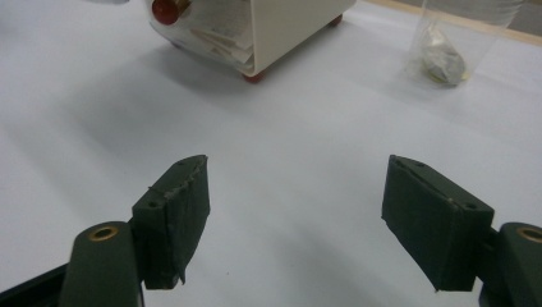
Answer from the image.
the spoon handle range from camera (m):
can't see any spoon handle
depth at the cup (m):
0.196
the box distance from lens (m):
0.201
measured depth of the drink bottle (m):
not in frame
